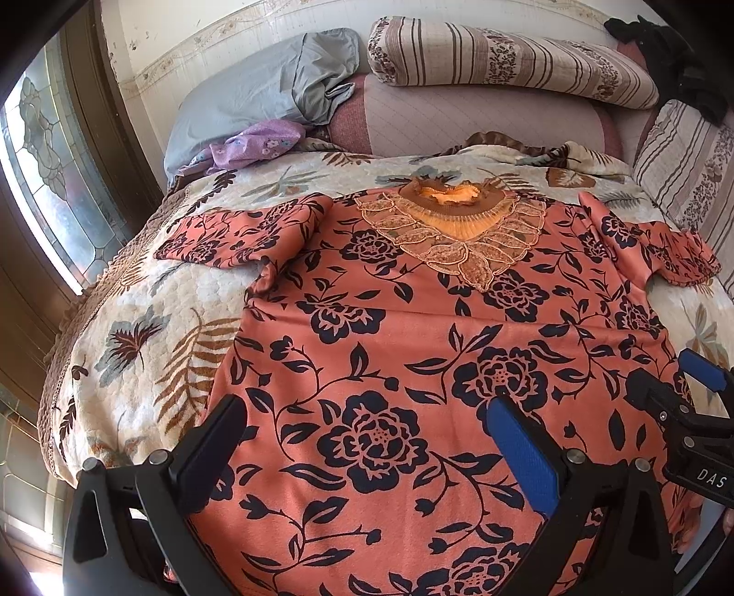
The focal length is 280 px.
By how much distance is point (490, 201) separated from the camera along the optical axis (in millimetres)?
355

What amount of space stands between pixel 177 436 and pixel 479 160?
643mm

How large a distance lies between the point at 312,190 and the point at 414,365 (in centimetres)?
38.3

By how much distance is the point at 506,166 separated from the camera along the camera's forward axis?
44.5cm

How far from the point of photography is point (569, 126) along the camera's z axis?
42.3cm

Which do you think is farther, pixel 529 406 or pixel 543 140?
pixel 543 140

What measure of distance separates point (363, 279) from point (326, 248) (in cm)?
7.9

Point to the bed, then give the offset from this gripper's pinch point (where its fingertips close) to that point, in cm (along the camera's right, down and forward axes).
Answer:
(152, 330), offset (-27.5, -1.5, 15.5)

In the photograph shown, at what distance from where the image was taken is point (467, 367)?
0.653 feet

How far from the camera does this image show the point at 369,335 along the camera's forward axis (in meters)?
0.230

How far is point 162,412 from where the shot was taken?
0.662ft

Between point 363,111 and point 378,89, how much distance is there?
0.071 meters

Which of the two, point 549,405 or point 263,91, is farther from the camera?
point 263,91

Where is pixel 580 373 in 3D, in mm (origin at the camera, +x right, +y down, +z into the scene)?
(171, 47, 174)

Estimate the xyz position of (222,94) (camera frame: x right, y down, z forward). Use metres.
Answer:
(-0.420, -0.646, 0.550)

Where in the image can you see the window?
(51, 184)

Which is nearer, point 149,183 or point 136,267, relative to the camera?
point 136,267

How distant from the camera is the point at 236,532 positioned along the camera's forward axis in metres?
0.142

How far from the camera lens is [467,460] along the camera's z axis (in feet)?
0.518

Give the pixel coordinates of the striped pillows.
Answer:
[505,60]

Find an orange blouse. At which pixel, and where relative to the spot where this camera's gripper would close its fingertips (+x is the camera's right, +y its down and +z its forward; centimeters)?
[413,349], offset (3.8, -0.8, 8.8)
